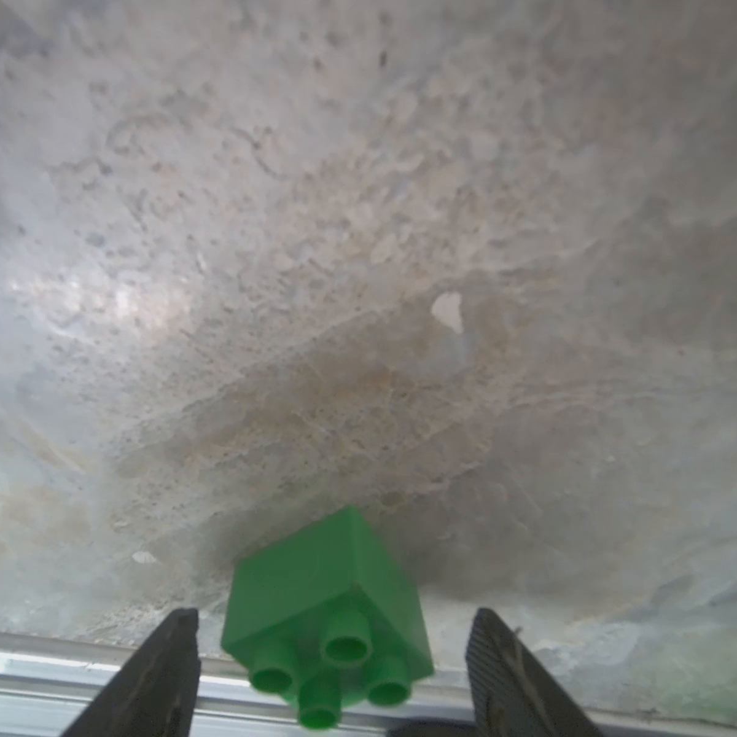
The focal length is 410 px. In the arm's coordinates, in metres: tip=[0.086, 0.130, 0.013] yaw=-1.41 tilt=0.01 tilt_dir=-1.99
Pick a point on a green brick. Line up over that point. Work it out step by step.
Green brick: pixel (325, 625)
Spot straight below the gripper: (334, 624)
Offset right in the image ≈ -0.001 m
Offset up in the image ≈ 0.016 m
Image right, in the arm's axes = (cos(yaw), sin(yaw)) = (cos(-1.41), sin(-1.41)) = (0.160, -0.987)
Image up, in the arm's axes = (-sin(yaw), cos(yaw)) = (0.987, 0.160)
Move = offset right · image right + offset up · image up = -0.001 · (0.160, -0.987) + 0.016 · (0.987, 0.160) = (0.016, 0.004) m
New position = tip + move = (0.086, 0.130) + (0.016, 0.004) = (0.102, 0.134) m
Distance to move = √(0.016² + 0.004²) = 0.016 m
Already lined up (within 0.02 m)? 0.016 < 0.02, so yes
